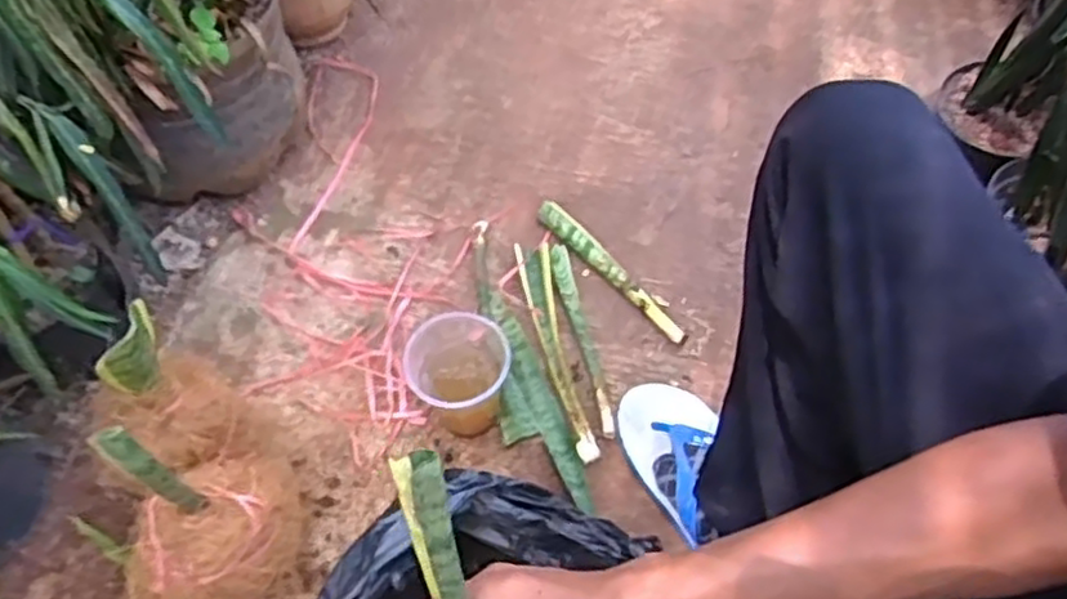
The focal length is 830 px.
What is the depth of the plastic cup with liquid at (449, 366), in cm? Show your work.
Edge pixels: (459, 311), (460, 436)
Physical size ≈ 11.7 cm
Apparent size = √((460 - 459)² + (436 - 311)²) = 125 px
Depth = focal length · physical size / apparent size = 830 · 11.7 / 125 = 77.7 cm
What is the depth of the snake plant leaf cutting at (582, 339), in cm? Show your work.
Edge pixels: (555, 244), (611, 438)
Physical size ≈ 21.3 cm
Apparent size = √((611 - 555)² + (438 - 244)²) = 202 px
Depth = focal length · physical size / apparent size = 830 · 21.3 / 202 = 87.5 cm
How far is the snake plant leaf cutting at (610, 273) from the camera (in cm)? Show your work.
Edge pixels: (539, 206), (685, 338)
Physical size ≈ 21.8 cm
Apparent size = √((685 - 539)² + (338 - 206)²) = 197 px
Depth = focal length · physical size / apparent size = 830 · 21.8 / 197 = 91.8 cm
